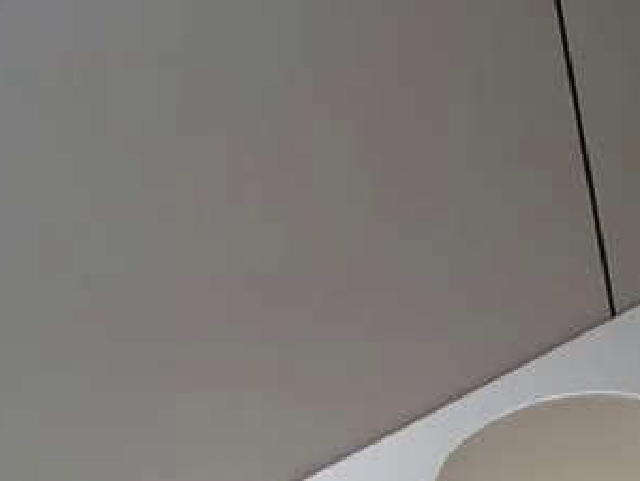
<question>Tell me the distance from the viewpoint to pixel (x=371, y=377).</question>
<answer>The camera is 50.3 cm from pixel (x=371, y=377).</answer>
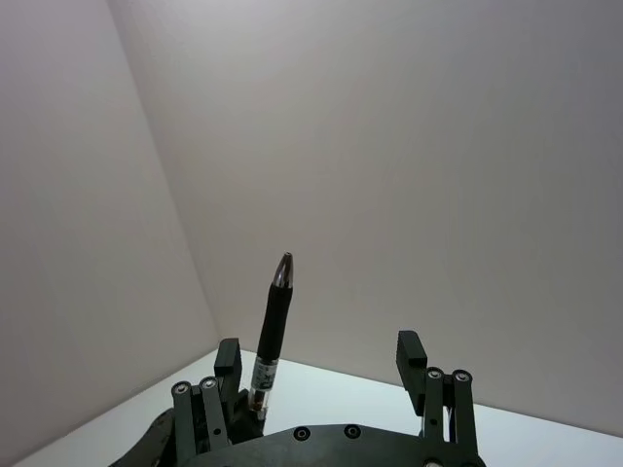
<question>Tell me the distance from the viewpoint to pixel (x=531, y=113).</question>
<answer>The camera is 36.0 cm from pixel (x=531, y=113).</answer>
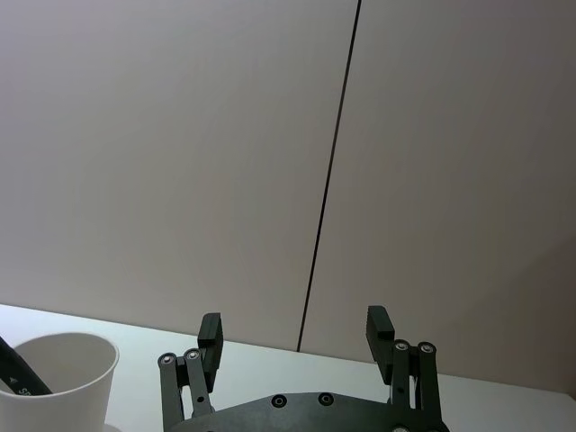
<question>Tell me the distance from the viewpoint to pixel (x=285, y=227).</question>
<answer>The camera is 51.1 cm from pixel (x=285, y=227).</answer>
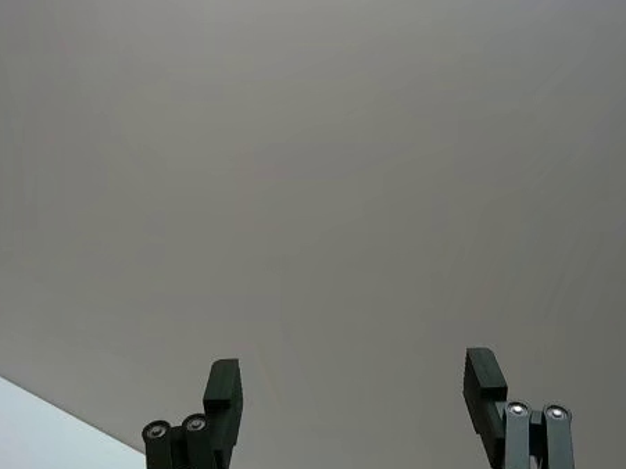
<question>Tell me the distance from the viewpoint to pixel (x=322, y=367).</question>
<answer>The camera is 48.1 cm from pixel (x=322, y=367).</answer>
